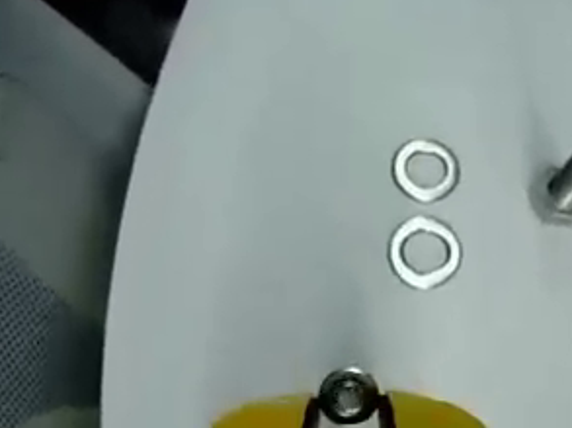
> Estimate how far from the lens the small steel washer at <420, 145> is.
A. 103 mm
B. 48 mm
C. 221 mm
C.
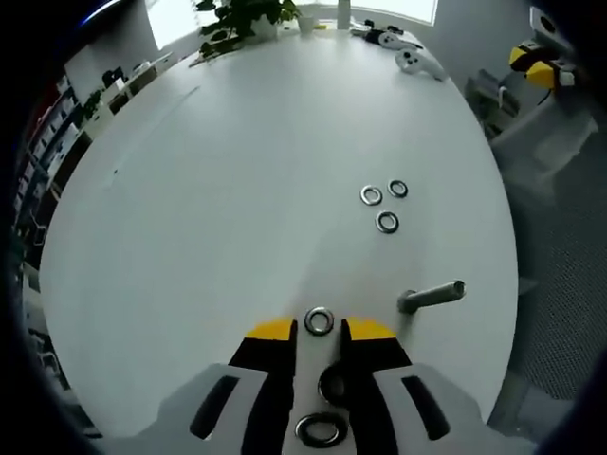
> Estimate how far from the lens the small metal washer at <317, 331> is.
A. 59 mm
B. 243 mm
C. 120 mm
C.
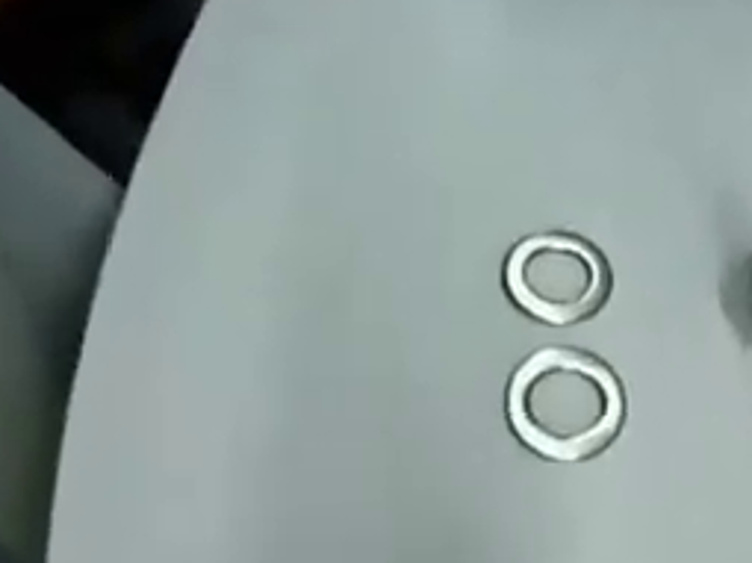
> Estimate how far from the lens the small steel washer at <552, 243> is.
A. 291 mm
B. 407 mm
C. 207 mm
D. 148 mm
C.
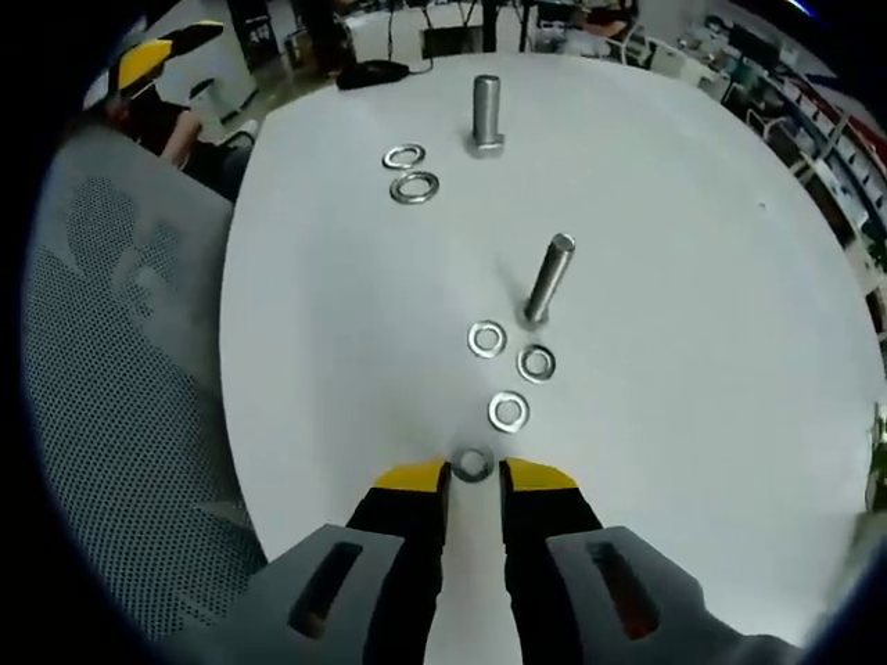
> Estimate how far from the lens the small steel washer at <503, 398> is.
A. 134 mm
B. 201 mm
C. 300 mm
A.
